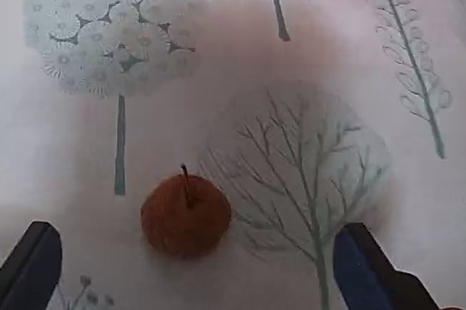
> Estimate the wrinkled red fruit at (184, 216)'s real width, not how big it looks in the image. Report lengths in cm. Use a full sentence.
A grasp on the wrinkled red fruit at (184, 216) requires a jaw opening of about 2.9 centimeters.
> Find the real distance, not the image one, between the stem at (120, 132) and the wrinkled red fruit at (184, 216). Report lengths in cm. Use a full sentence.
distance from the stem at (120, 132) to the wrinkled red fruit at (184, 216) is roughly 5.2 centimeters
